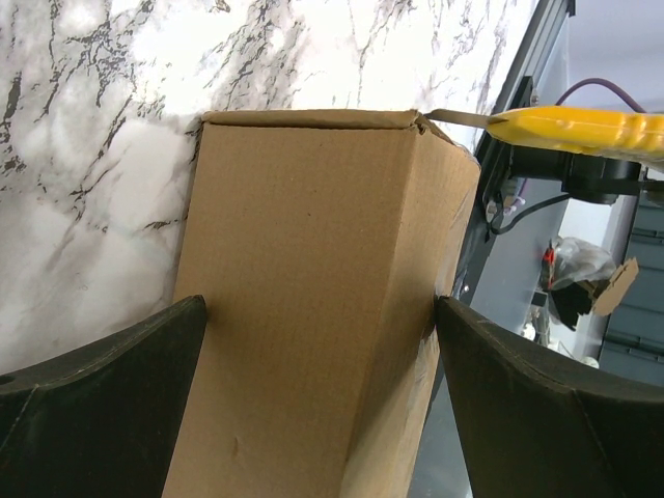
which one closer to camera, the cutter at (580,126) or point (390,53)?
the cutter at (580,126)
